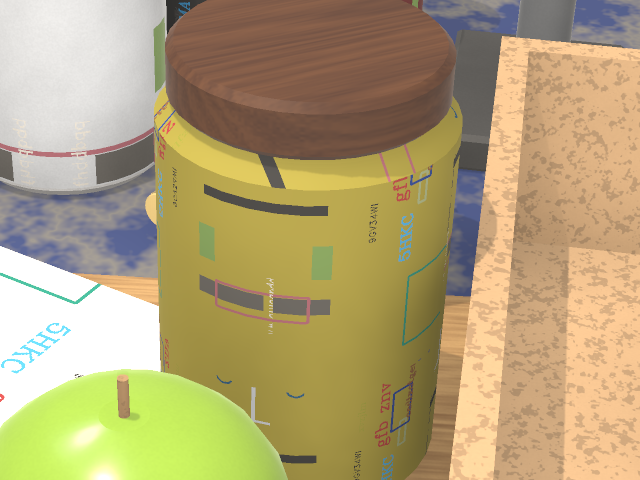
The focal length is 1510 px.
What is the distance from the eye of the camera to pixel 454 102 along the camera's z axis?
1.247 feet

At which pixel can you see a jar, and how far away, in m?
(310,222), 0.349 m

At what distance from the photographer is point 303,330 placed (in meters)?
0.366

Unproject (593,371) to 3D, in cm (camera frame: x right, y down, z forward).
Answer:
(8.3, 4.0, 46.0)

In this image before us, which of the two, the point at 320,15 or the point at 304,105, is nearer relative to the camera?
the point at 304,105

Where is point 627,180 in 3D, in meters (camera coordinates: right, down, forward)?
(0.102, -0.020, 0.501)

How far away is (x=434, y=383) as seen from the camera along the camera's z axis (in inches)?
16.12

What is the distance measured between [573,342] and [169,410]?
0.592ft

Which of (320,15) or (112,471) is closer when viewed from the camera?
(112,471)

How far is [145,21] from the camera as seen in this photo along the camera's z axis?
0.519 meters

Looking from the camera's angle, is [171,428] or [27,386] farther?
[27,386]

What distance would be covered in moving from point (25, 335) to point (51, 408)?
5.49 inches

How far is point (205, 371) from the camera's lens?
0.383m

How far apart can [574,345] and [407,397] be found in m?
0.096

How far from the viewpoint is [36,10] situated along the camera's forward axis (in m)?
0.497

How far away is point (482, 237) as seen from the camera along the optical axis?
0.387 m

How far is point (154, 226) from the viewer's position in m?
0.525

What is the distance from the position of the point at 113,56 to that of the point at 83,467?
22.7cm
